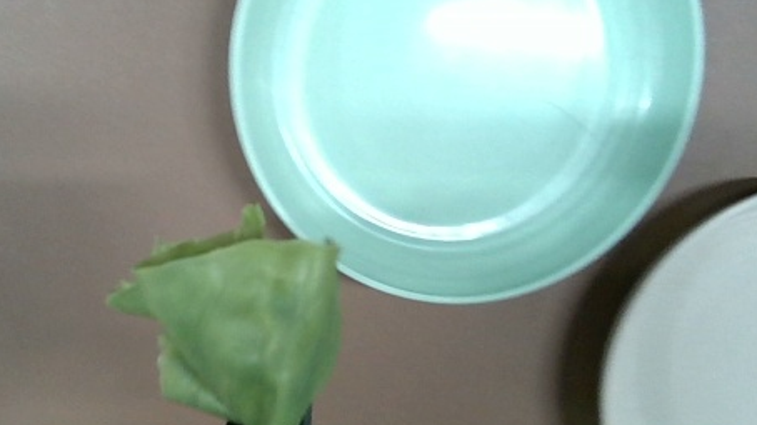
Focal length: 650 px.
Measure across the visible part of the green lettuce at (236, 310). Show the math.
True size ≈ 4.7 cm
Opposite edges: (151, 255), (329, 372)
Size in pixels = √((329 − 151)² + (372 − 255)²) = 213 px
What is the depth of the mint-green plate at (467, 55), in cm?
27.0
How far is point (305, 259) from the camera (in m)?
0.138
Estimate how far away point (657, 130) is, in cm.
28.2
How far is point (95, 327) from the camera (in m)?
0.299
